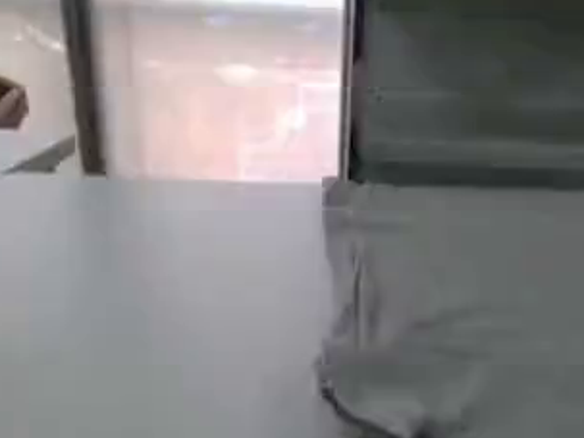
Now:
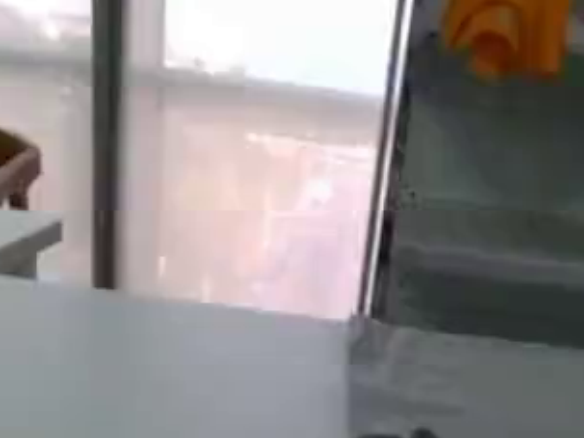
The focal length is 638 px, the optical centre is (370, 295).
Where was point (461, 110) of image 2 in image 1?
[415, 14]
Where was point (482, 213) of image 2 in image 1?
[443, 110]
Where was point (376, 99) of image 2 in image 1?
[335, 10]
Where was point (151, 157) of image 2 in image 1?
[127, 86]
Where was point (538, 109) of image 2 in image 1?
[487, 5]
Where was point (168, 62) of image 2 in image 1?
out of view
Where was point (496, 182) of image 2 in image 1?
[453, 80]
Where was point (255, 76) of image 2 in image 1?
out of view
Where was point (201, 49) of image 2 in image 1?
out of view
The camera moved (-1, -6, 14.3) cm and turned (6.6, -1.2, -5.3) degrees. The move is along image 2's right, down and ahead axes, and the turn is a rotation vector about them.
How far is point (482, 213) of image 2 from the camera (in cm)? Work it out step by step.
Same point in image 1: (443, 110)
Lens distortion: small
Corrected for the turn = (443, 110) rotated by (-6.6, 1.2, 5.3) degrees = (468, 195)
Parallax in y = 195 - 213 = -18 px
Pixels from centre = 195 - 295 = -100 px
Depth = (focal length * move down - pixels from centre * move ahead) / parallax = (638 * (-6) - (-100) * 14.3) / (-18) = (-3828 - (-1430)) / (-18) = -2398 / (-18) = 133.2 cm
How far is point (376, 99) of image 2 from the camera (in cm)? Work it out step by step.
Same point in image 1: (335, 10)
Lens distortion: small
Corrected for the turn = (335, 10) rotated by (-6.6, 1.2, 5.3) degrees = (372, 93)
Parallax in y = 93 - 99 = -6 px, too small to triangulate
Depth by eye ~ 150.7 cm
